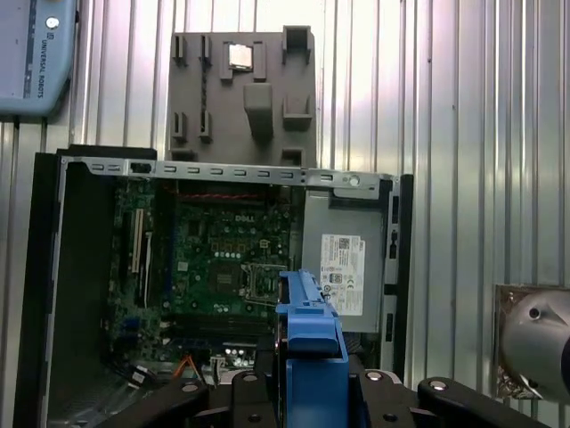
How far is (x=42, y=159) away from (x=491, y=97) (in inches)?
23.00

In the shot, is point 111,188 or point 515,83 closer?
point 111,188

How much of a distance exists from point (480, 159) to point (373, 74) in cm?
20.1

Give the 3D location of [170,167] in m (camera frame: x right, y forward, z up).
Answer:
(-0.105, 0.332, 0.048)

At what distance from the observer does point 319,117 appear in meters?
0.517

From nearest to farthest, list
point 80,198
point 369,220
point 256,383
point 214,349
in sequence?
point 256,383 → point 369,220 → point 80,198 → point 214,349

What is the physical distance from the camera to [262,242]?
1.556ft

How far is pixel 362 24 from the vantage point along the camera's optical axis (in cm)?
52.4

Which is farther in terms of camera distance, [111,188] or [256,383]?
[111,188]

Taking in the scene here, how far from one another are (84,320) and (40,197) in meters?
0.155

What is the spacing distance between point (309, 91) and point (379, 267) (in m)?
0.288

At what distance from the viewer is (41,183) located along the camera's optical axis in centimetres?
32.9

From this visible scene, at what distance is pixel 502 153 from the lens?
51.8cm

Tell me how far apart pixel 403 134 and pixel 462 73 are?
0.130 metres

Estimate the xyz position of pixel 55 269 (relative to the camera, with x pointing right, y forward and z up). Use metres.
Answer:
(-0.215, 0.331, -0.049)

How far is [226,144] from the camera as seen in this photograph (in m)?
0.501

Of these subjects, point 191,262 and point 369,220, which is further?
point 191,262

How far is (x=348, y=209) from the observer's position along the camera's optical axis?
348mm

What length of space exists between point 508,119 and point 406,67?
172 millimetres

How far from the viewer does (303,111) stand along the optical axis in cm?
49.7

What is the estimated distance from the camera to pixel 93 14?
0.517 meters

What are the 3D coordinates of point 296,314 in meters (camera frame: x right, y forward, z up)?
(0.005, 0.141, -0.038)

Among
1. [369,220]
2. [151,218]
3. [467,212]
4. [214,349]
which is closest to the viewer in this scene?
[369,220]
